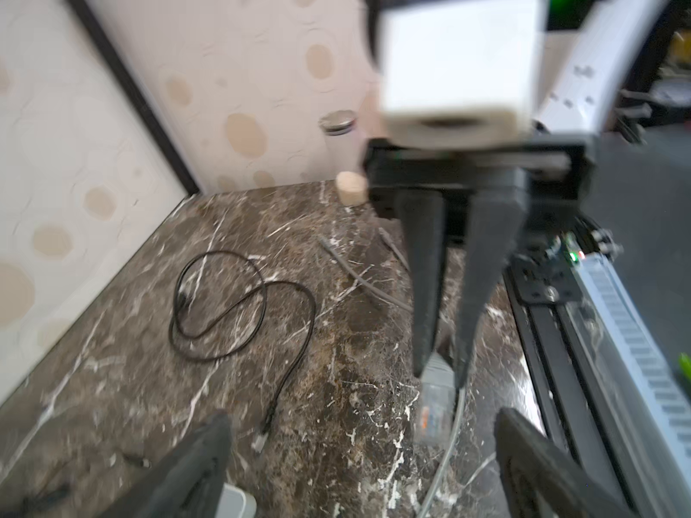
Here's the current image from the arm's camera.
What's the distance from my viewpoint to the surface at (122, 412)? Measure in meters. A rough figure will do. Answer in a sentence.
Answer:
The surface at (122, 412) lies at roughly 0.39m from the camera.
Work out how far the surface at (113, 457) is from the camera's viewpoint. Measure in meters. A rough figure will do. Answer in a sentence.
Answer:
The range from the camera to the surface at (113, 457) is 0.35m.
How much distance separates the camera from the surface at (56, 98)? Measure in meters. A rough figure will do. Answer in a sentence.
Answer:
The z-distance from the camera to the surface at (56, 98) is 0.56m.
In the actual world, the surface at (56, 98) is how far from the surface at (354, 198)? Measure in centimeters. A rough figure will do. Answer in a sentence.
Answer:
A string stretched from the surface at (56, 98) to the surface at (354, 198) would measure 57cm.
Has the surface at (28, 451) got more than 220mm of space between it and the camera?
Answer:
Yes
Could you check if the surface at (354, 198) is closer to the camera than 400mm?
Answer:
No
